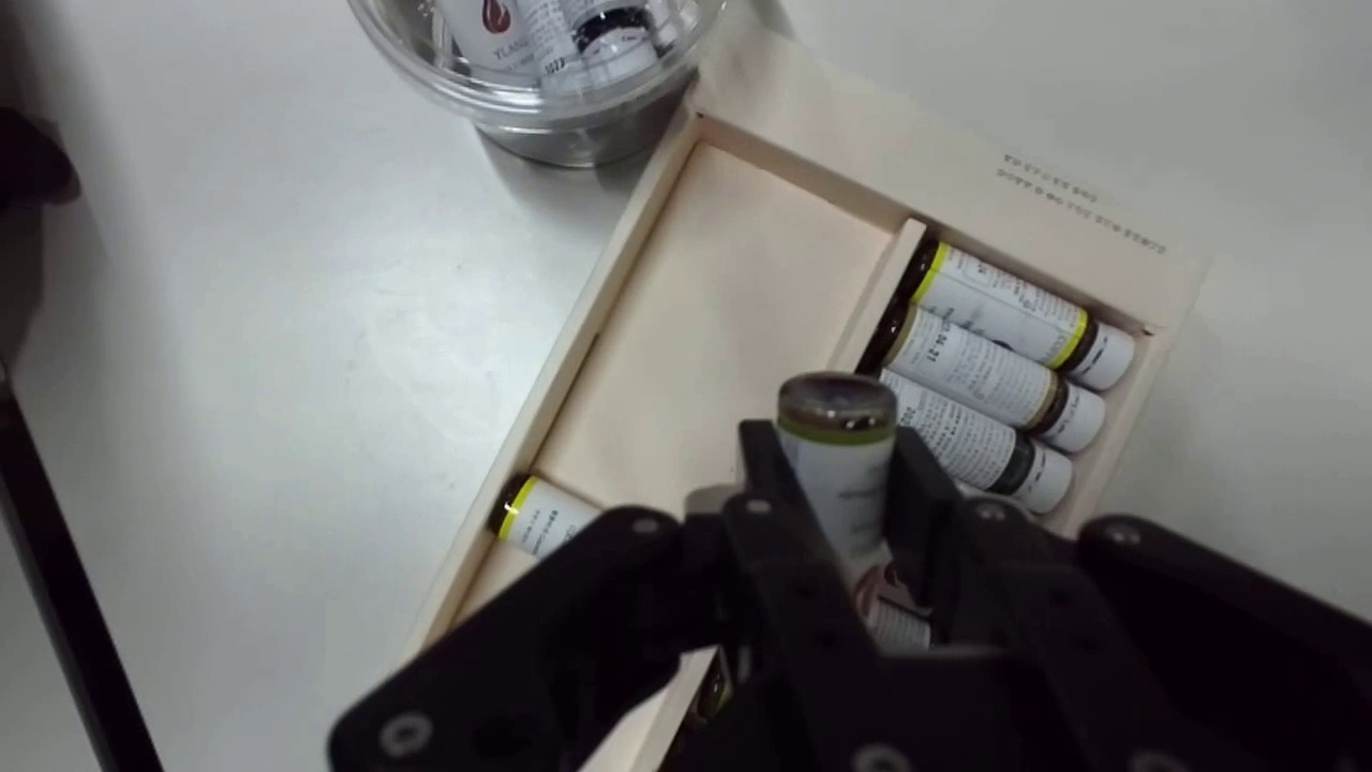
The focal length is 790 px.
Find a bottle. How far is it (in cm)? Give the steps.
Location: (926, 350)
Edge pixels: (877, 332), (1098, 432)
Size in pixels = sqrt((1098 - 877)^2 + (432 - 332)^2) = 243 px
Actual size: about 8.2 cm
Distance from the camera = focal length * actual size / size in pixels = 790 * 8.2 / 243 = 26.7 cm
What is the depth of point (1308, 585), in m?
0.286
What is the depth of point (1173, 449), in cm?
28.9
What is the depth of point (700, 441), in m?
0.288
